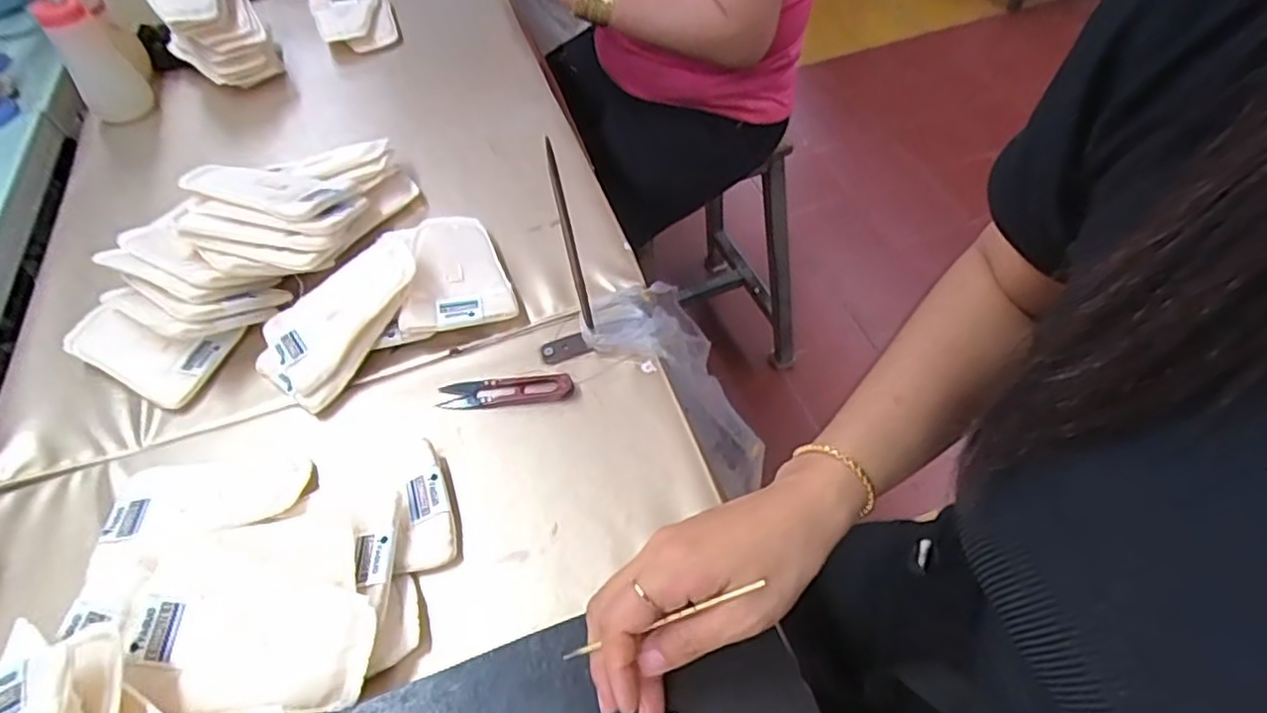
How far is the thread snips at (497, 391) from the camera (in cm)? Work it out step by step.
Edges: (436, 405), (574, 392)
Physical size ≈ 10.3 cm
Size in pixels = √((574 − 436)² + (405 − 392)²) = 139 px
Focal length ≈ 690 px
Depth = focal length × physical size ÷ size in pixels = 690 × 10.3 ÷ 139 = 51.1 cm
